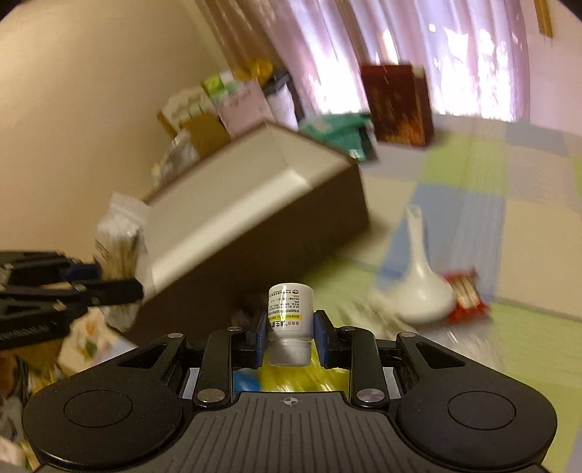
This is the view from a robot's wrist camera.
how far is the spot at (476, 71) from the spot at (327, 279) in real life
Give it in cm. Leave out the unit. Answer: 140.4
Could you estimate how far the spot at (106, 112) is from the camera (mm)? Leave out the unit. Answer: 1172
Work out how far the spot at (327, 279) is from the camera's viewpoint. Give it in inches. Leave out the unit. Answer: 13.3
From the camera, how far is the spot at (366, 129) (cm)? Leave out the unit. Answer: 51.5
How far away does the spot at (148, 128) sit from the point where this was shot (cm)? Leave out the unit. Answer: 142.7
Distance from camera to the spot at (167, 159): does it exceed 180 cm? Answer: no
